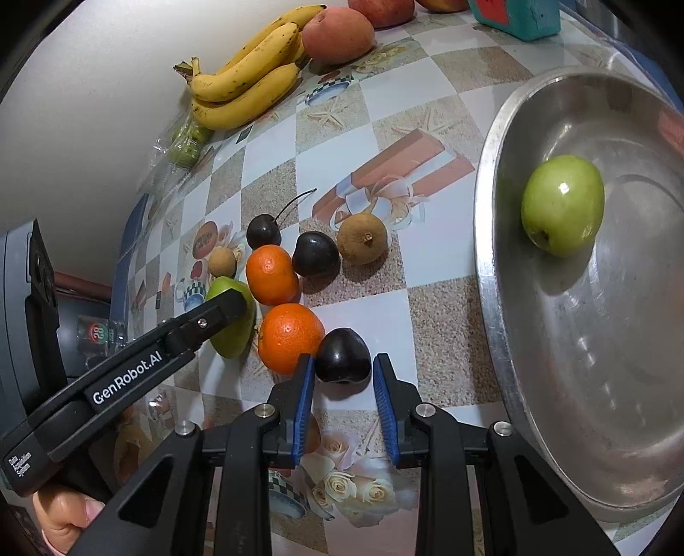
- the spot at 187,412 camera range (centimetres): 22.7
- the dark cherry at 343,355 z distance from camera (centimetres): 11.9
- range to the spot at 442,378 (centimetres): 11.5
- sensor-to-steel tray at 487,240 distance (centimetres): 8.5
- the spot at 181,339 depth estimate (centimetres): 8.9
